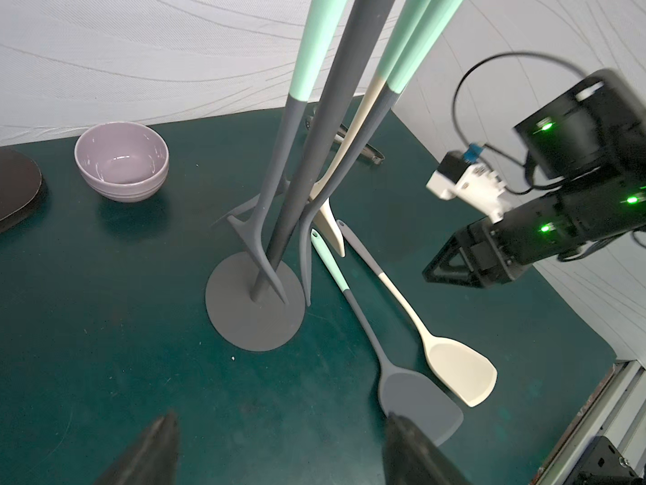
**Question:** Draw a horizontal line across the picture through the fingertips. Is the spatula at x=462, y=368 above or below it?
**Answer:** above

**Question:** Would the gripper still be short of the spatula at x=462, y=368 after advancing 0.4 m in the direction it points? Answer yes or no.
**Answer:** no

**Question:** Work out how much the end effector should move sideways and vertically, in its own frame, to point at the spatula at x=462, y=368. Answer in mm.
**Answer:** 253 mm to the right, then 227 mm down

